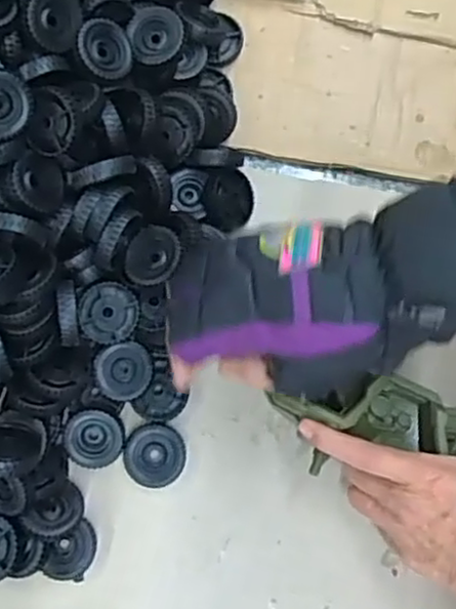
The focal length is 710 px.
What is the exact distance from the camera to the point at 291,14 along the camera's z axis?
57.4cm

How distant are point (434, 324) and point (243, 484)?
0.22 m

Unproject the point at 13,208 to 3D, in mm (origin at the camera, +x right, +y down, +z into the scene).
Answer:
(-141, -63, 461)

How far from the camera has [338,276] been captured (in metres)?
0.39

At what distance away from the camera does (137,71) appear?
0.51m

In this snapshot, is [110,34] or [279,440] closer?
[110,34]

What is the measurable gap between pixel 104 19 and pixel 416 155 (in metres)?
0.26

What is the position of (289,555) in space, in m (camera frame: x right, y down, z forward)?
(0.043, 0.177, 0.521)

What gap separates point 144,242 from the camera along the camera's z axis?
1.620 feet

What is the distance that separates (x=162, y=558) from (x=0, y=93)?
337 millimetres

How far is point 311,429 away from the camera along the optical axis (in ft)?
1.55

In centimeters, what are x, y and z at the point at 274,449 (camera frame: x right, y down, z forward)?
(3.4, 10.6, 53.5)

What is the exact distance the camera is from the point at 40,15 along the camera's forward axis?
0.47 metres

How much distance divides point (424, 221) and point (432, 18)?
0.28 m

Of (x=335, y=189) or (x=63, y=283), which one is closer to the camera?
(x=63, y=283)

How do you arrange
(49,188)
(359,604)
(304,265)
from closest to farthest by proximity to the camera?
(304,265)
(49,188)
(359,604)

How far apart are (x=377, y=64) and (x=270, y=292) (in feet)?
0.92

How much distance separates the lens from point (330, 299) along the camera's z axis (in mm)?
383

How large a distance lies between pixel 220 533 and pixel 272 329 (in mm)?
205

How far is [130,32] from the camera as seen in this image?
19.73 inches

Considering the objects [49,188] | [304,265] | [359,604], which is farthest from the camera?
[359,604]

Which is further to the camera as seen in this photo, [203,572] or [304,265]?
[203,572]

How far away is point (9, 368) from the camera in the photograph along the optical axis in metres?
0.49
